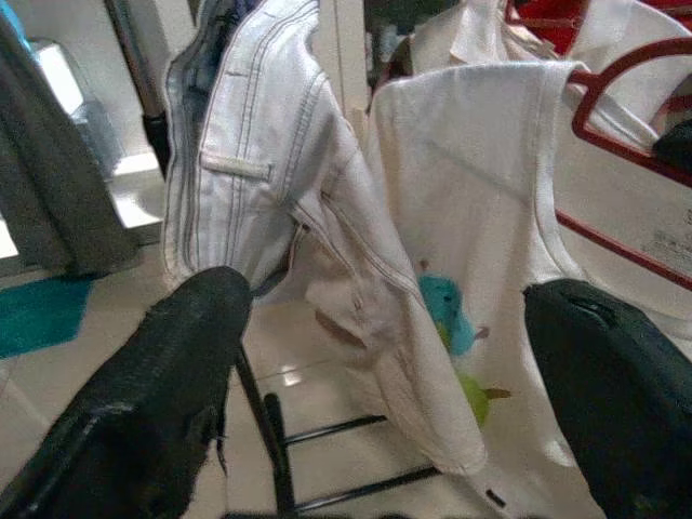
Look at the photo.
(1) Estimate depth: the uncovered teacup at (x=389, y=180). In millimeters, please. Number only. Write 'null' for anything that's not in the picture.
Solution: null
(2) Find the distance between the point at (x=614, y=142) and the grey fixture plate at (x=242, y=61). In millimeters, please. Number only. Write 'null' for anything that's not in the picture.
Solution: null
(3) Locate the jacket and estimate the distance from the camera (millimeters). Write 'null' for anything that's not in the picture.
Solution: (x=271, y=184), 332 millimeters
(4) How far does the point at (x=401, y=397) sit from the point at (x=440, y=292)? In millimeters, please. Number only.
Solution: 128
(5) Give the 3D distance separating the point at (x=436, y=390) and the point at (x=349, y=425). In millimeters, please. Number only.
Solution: 600
